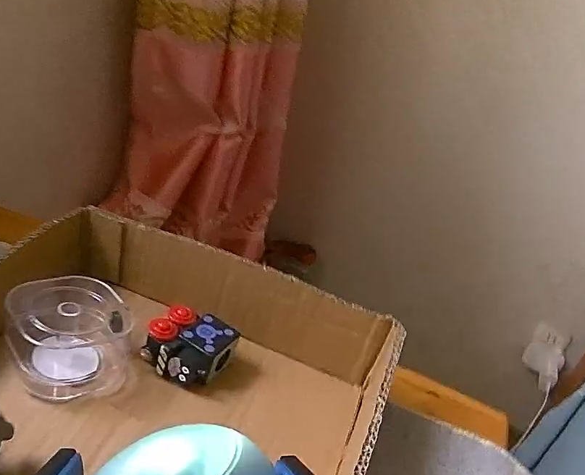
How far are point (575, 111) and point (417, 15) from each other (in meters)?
0.33

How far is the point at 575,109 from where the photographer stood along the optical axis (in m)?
0.88

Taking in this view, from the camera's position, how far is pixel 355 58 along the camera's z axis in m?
0.98

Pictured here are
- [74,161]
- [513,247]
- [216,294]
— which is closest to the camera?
[216,294]

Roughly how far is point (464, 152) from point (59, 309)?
855 millimetres

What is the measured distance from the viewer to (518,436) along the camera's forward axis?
3.747ft

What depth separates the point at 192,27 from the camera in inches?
26.89

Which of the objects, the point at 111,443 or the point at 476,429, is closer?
the point at 111,443

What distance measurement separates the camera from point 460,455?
1.213ft

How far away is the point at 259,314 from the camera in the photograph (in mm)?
386

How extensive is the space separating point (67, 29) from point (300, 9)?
1.115 ft

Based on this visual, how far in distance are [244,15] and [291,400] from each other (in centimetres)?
52.1

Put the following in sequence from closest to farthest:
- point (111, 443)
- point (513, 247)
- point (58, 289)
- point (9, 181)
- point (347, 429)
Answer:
point (111, 443) → point (58, 289) → point (347, 429) → point (9, 181) → point (513, 247)

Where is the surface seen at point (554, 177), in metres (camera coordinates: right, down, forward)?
(0.501, -0.131, 0.942)

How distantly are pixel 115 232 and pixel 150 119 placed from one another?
0.46 metres

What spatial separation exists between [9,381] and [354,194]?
0.86 meters

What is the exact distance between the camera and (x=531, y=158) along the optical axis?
94.6 cm

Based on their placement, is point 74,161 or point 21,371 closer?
point 21,371

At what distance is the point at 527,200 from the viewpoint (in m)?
0.98

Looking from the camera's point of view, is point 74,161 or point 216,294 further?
point 74,161

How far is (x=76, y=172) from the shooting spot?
78.6cm

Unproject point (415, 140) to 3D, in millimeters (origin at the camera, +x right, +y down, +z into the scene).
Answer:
(237, -188, 1007)

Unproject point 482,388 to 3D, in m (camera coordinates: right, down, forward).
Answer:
(0.444, 0.319, 1.145)
